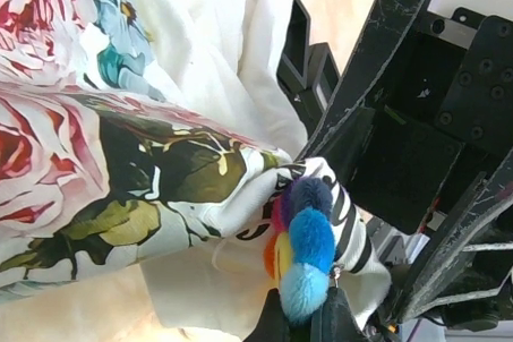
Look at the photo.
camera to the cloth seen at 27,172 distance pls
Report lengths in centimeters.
Depth: 10.0 centimeters.
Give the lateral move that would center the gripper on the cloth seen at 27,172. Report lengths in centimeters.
Close to 5.8 centimeters left.
